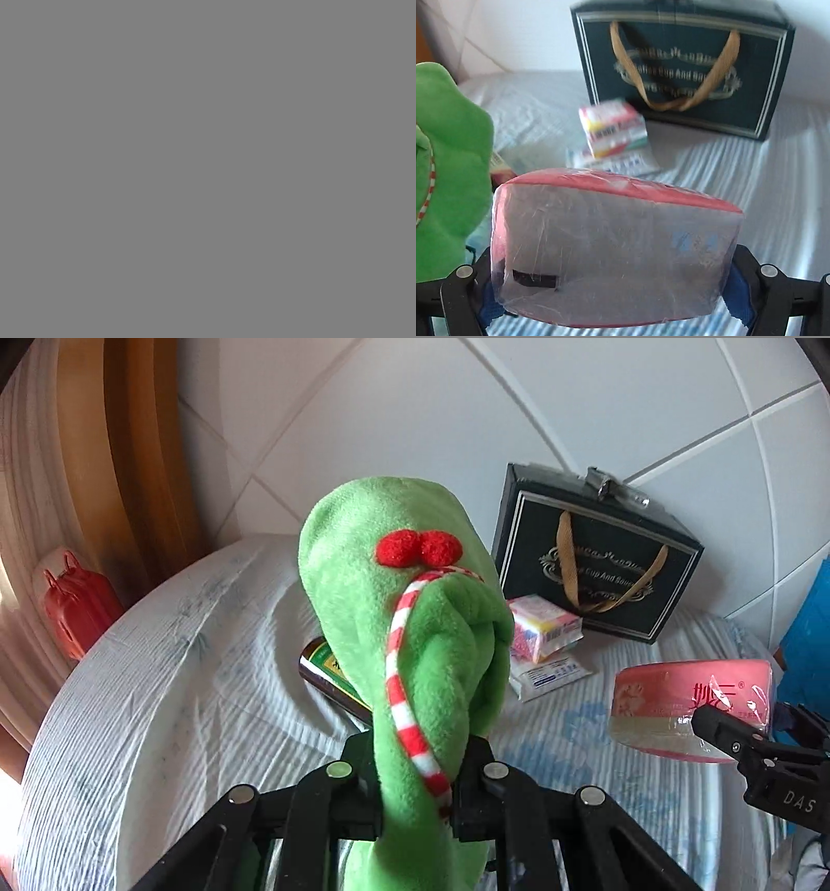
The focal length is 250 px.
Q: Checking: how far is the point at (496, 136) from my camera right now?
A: roughly 39.2cm
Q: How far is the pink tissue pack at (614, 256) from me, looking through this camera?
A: roughly 7.4cm
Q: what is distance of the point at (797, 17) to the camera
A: roughly 27.5cm
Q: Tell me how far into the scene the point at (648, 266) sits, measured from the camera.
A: roughly 7.6cm
